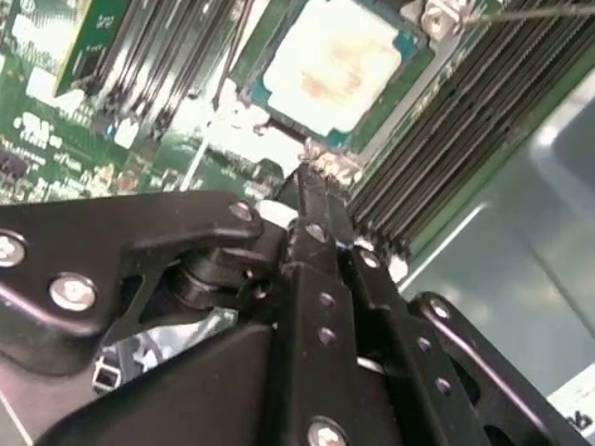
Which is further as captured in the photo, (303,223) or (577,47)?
(577,47)

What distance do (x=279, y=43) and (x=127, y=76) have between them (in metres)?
0.062

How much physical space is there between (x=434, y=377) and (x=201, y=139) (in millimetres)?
157

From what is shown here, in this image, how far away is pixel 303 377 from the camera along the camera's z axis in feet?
0.232

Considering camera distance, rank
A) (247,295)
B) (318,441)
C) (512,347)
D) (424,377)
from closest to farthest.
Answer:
(318,441) → (424,377) → (247,295) → (512,347)

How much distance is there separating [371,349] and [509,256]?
0.122 m

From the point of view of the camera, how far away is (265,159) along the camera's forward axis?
22.1 cm

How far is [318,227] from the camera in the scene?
12.9 cm

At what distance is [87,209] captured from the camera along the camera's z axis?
0.086 metres

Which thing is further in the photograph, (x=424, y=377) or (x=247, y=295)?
(x=247, y=295)

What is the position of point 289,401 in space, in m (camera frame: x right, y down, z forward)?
(-0.001, 0.023, 0.065)

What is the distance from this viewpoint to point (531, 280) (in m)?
0.186

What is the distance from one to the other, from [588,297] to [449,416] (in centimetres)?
11.0

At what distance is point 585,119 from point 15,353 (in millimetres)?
216

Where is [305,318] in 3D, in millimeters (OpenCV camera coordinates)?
(1, 16, 84)

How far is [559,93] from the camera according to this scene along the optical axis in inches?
8.28

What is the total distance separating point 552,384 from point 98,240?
0.477 ft

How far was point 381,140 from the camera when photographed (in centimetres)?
21.8

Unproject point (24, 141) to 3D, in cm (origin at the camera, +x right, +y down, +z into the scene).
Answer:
(-11.9, -3.6, 21.2)

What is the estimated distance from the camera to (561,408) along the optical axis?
0.502ft

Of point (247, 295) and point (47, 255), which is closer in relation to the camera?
point (47, 255)

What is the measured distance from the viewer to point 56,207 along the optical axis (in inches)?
3.22

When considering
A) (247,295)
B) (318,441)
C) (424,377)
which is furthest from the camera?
(247,295)
